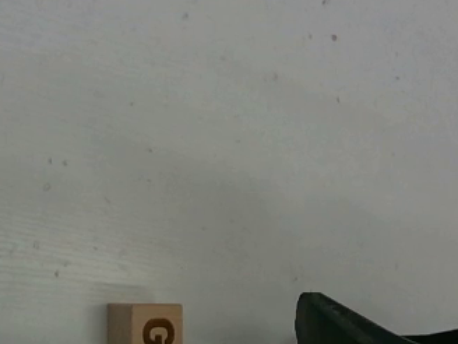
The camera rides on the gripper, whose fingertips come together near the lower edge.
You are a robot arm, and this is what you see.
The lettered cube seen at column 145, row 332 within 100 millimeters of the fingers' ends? no
